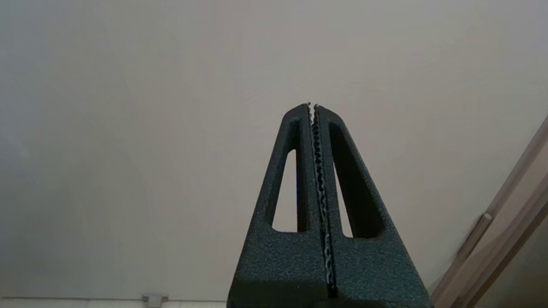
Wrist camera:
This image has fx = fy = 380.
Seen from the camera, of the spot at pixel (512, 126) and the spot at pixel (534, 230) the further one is the spot at pixel (534, 230).
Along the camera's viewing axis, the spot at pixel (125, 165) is 572 millimeters out.
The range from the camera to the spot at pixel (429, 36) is 455 millimeters.
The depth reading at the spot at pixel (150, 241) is 689 millimeters.
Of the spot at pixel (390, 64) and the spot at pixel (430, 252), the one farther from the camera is the spot at pixel (430, 252).
